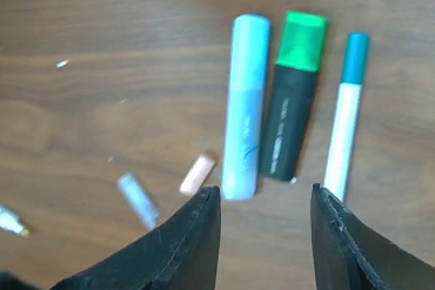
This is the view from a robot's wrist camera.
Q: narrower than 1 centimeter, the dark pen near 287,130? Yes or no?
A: no
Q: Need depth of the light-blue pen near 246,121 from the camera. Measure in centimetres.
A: 29.4 centimeters
